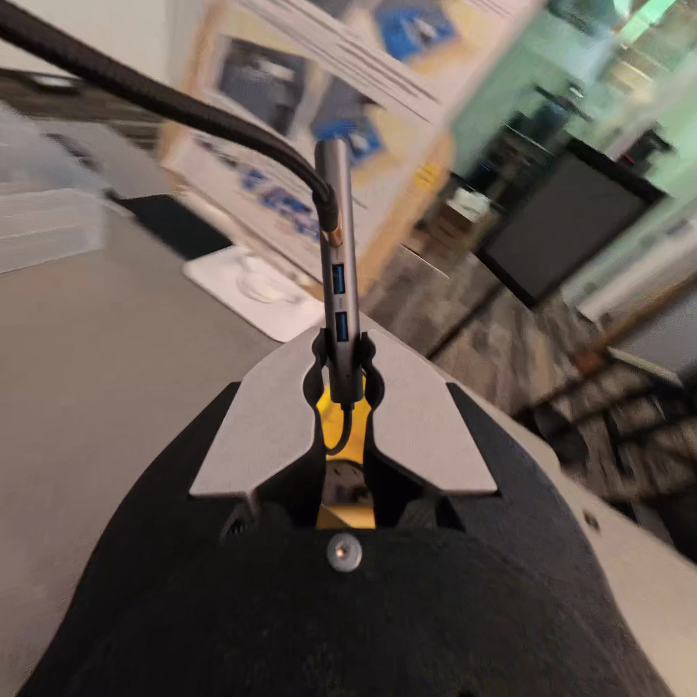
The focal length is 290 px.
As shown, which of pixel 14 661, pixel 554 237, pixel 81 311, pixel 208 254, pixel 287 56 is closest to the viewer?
pixel 14 661

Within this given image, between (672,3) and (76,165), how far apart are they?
635.1cm

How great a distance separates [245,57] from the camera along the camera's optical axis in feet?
1.091

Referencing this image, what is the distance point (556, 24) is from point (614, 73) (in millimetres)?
1193

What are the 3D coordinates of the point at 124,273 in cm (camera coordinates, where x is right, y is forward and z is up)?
(-33.3, 43.5, 11.2)

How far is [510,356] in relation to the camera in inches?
87.77

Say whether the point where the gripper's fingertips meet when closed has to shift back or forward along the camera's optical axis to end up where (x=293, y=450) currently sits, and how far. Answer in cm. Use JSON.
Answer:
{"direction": "back", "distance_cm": 7.3}

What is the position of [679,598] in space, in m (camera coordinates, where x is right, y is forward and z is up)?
(0.558, 0.493, -0.422)

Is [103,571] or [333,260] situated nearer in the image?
[103,571]

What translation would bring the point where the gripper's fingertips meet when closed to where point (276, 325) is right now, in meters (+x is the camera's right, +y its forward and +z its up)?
(-0.119, 0.341, 0.031)

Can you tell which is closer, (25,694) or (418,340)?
(25,694)

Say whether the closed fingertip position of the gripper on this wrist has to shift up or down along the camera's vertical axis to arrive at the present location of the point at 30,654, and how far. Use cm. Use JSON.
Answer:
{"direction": "down", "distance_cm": 22.0}

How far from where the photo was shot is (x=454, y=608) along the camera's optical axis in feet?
0.144

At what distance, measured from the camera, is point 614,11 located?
13.273 ft

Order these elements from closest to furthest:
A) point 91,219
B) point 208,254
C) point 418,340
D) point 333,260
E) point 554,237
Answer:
point 333,260 < point 91,219 < point 208,254 < point 554,237 < point 418,340

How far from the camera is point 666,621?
0.453 m

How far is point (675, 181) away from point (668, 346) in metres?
4.211

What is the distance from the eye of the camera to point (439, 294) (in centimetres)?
243.7

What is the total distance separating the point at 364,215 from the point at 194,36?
3.427 meters

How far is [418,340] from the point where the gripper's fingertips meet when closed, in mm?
1796

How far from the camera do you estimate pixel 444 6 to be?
0.953 feet

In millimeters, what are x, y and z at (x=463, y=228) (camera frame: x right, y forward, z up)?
(1205, 3076, 1262)

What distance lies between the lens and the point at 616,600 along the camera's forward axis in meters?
0.441

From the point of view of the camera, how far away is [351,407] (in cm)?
13.0

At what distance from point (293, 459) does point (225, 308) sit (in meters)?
0.451

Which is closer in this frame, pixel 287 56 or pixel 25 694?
pixel 25 694

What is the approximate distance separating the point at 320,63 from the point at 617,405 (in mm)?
1885
